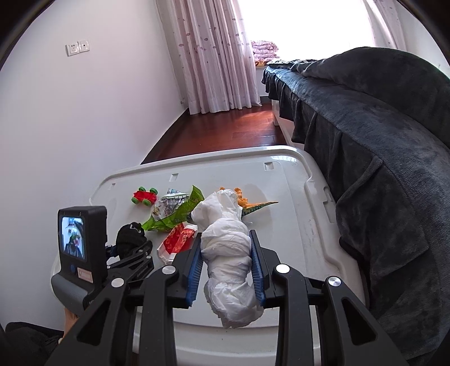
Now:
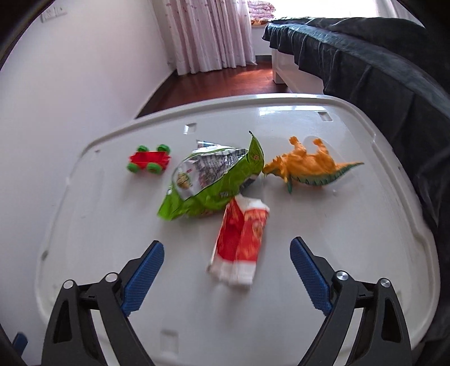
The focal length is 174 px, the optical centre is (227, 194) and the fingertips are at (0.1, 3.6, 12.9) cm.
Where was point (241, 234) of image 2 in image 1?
[177, 240]
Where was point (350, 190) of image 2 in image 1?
[263, 222]
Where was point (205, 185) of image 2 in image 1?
[167, 214]
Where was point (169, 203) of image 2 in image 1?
[148, 222]
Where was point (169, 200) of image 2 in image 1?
[149, 221]
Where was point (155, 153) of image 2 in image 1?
[148, 193]
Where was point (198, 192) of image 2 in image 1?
[163, 218]
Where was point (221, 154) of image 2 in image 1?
[178, 198]
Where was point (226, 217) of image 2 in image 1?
[174, 232]
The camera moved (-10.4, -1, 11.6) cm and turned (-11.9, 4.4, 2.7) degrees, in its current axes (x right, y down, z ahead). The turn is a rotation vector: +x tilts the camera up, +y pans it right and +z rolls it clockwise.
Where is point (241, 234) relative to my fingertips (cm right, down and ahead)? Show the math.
Same point in image 1: (177, 240)
Lens distortion: too large to triangulate
Estimated depth ≈ 13.9 cm
Right of the camera = (x − centre x) × depth ÷ focal length = (241 − 227) × 13.9 ÷ 174 = 1.1 cm
Down from the camera = (y − centre y) × depth ÷ focal length = (234 − 194) × 13.9 ÷ 174 = 3.2 cm
Offset = (right, down, depth) − fingertips = (1.1, 3.2, 13.9) − (0.1, 3.6, 12.9) = (1.0, -0.4, 1.0) cm
If I closed now, would that point be between the fingertips? maybe
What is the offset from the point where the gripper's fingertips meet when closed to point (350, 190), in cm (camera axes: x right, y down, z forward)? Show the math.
Same point in image 1: (263, 222)
Lens distortion: too large to triangulate
Estimated depth ≈ 16.3 cm
Right of the camera ≈ 14.2 cm
Down from the camera ≈ -0.6 cm
Offset = (right, down, depth) − fingertips = (14.2, -0.6, 16.3) − (0.1, 3.6, 12.9) = (14.1, -4.2, 3.4) cm
If I closed now, would that point be between the fingertips? no
